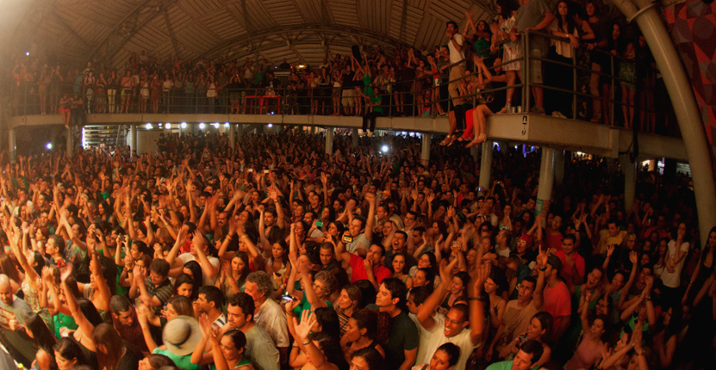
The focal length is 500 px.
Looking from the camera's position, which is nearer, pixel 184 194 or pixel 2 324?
pixel 2 324

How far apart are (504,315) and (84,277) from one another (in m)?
3.70

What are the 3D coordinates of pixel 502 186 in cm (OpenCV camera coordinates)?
(232, 2, 812)

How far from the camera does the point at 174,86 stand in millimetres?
16439

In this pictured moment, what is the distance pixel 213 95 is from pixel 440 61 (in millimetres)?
10563

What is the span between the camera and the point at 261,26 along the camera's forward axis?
2072 centimetres

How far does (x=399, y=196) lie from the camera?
25.6 ft

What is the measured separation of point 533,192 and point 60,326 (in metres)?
7.53

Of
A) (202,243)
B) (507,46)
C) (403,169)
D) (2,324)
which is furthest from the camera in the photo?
(403,169)

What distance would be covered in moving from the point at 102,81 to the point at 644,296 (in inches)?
624

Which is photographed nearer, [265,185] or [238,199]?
[238,199]

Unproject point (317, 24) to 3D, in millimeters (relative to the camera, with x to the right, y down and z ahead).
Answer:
(-1664, -6538, 20398)

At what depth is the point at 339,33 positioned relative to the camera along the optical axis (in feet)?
68.2

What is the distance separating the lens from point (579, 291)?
14.3 ft

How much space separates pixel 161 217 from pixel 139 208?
4.94 ft

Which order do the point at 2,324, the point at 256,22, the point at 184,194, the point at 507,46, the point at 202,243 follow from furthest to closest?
the point at 256,22 > the point at 184,194 > the point at 507,46 > the point at 202,243 > the point at 2,324

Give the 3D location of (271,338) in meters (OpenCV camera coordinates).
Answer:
(-0.55, 0.98, 3.15)

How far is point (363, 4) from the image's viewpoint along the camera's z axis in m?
17.6

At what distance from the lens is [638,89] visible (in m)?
5.56

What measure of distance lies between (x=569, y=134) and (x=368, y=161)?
18.9 feet

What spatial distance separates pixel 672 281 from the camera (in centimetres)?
485

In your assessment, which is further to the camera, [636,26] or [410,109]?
[410,109]

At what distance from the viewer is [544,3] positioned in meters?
5.22
